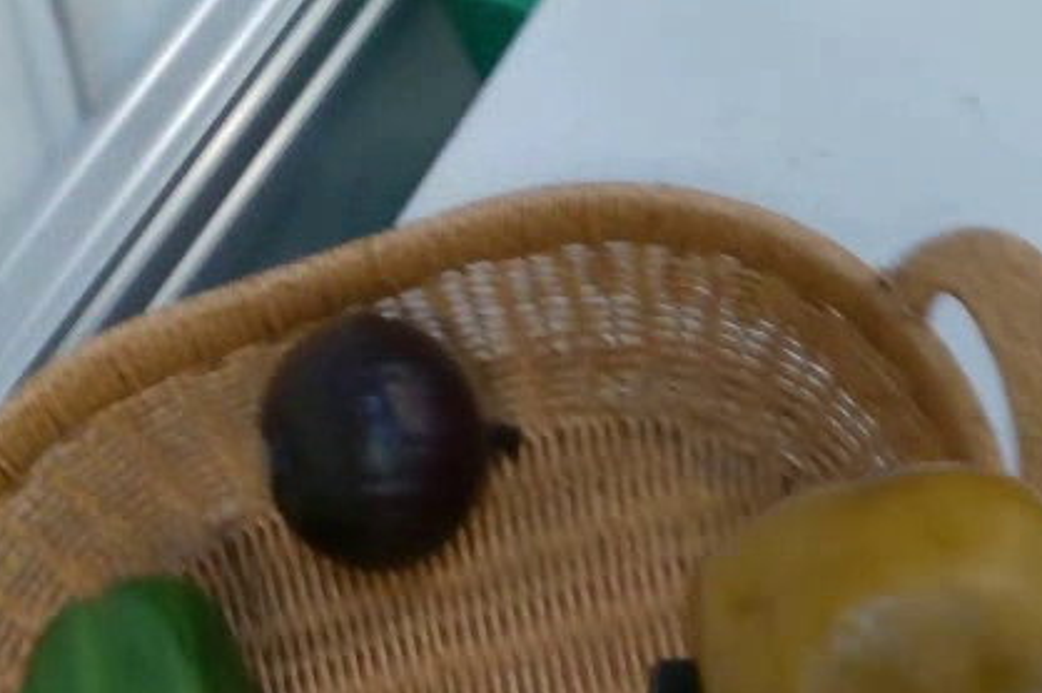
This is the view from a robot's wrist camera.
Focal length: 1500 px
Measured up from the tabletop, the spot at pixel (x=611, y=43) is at 0.0cm.
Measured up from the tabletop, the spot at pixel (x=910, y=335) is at 8.8cm.
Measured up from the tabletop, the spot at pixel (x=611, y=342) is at 3.9cm.
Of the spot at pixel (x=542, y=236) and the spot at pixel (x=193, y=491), the spot at pixel (x=193, y=491) is lower.
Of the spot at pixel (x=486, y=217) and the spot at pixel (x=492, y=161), the spot at pixel (x=492, y=161) is lower.
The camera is 45.9cm above the tabletop.
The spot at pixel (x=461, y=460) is 7.4cm above the tabletop.
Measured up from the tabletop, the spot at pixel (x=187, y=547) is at 3.0cm.
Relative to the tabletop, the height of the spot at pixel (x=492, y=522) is 2.6cm.
